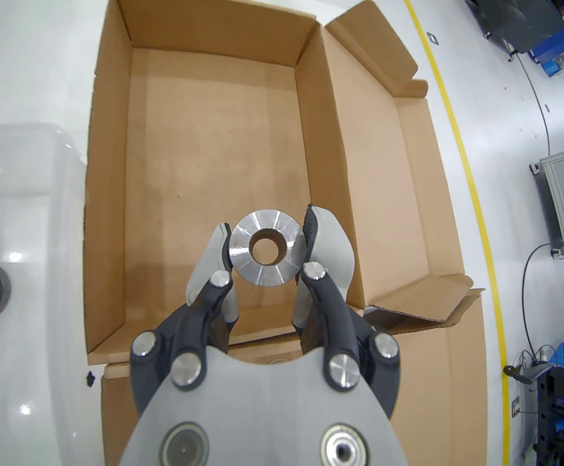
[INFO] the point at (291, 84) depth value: 27.9cm
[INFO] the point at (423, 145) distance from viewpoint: 34.8cm
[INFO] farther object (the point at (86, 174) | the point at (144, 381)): the point at (86, 174)
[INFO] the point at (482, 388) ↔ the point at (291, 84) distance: 52.8cm
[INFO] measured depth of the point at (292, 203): 25.1cm
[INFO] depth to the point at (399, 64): 29.4cm
